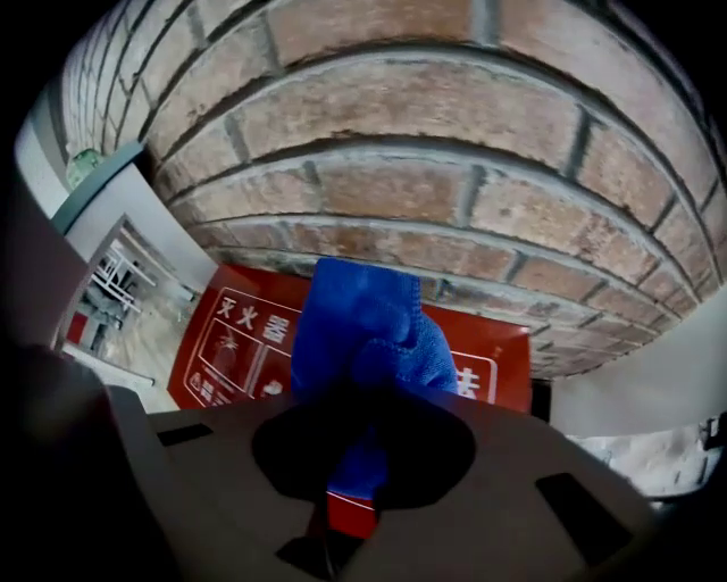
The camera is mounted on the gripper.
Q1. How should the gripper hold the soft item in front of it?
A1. Pinch a thick fold, then lift gently.

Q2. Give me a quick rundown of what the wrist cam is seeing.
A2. The gripper is in front of a bunched blue cloth, with a red panel carrying white Chinese text behind it. A brick wall with grey mortar fills the upper part of the view. On the left there's an opening with some white framed items on a pale floor.

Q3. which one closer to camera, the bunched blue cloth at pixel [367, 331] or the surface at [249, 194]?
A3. The bunched blue cloth at pixel [367, 331].

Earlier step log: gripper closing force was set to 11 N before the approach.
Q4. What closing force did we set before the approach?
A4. The closing force was set to 11 N.

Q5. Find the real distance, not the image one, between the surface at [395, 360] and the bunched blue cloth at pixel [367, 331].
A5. Roughly 2.5 cm.

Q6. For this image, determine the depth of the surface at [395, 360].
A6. Roughly 9.7 cm.

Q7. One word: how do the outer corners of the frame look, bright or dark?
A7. Dark

